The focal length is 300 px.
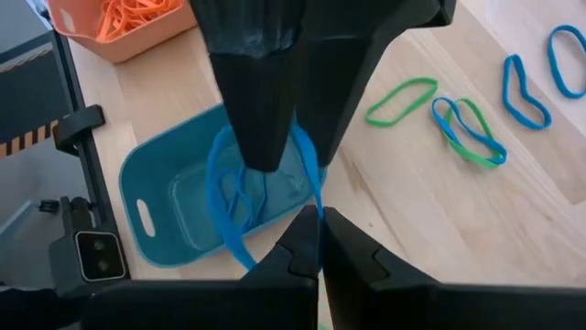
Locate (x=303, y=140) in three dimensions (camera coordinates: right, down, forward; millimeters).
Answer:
(4, -10, 119)

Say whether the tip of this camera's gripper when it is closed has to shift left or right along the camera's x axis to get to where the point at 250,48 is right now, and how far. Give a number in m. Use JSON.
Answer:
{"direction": "left", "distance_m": 0.022}

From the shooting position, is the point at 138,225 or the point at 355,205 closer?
the point at 138,225

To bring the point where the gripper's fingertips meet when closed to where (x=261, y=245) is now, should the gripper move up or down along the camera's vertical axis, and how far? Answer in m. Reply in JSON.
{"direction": "down", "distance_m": 0.051}

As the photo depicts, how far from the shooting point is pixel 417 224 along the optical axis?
0.831ft

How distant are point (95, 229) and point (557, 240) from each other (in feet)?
1.27

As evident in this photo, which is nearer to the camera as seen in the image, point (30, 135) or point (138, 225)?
point (138, 225)

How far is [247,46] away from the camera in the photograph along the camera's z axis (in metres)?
0.07

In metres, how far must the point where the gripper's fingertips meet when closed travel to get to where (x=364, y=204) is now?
0.16

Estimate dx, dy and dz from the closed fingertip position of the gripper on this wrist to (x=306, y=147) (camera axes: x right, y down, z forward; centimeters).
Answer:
(-0.5, -2.6, 0.8)

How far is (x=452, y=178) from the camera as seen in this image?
10.26 inches

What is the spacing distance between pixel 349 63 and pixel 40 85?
1861mm

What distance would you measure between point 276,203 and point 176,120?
0.470 feet

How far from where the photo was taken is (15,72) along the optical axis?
4.851 ft

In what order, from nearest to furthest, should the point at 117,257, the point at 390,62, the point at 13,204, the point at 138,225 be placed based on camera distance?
the point at 138,225 < the point at 117,257 < the point at 390,62 < the point at 13,204

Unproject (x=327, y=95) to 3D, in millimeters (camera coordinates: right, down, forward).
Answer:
(13, -28, 116)

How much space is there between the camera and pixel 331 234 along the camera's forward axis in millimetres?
83

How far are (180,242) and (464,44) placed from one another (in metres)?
0.34

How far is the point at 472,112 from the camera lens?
276mm

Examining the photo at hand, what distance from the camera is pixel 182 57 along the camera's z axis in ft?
1.10

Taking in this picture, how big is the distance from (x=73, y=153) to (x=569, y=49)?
0.53 meters

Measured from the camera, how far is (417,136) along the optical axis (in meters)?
0.28

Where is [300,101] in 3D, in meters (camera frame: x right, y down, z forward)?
(0.003, -0.027, 0.123)

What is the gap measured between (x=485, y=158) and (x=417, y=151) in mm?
59

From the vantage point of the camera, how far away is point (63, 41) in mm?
368

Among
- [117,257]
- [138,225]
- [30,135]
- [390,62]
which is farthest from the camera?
[30,135]

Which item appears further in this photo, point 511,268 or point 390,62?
point 390,62
